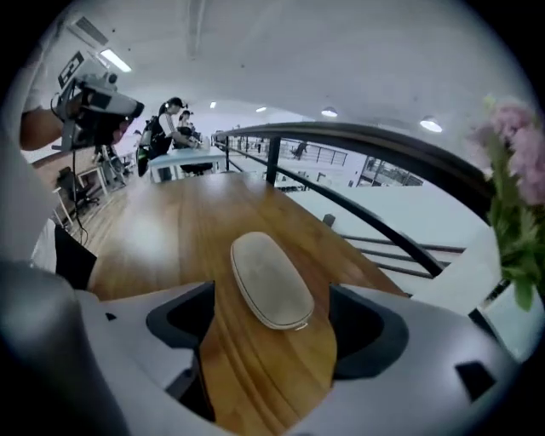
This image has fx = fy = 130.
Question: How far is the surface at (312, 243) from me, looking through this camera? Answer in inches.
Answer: 11.1

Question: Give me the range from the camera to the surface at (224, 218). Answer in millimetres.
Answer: 328

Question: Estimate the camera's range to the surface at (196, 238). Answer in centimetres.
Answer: 25.5

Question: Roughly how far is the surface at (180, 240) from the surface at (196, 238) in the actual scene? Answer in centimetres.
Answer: 3.7

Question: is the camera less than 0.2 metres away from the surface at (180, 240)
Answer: no

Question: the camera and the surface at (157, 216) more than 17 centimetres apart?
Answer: yes

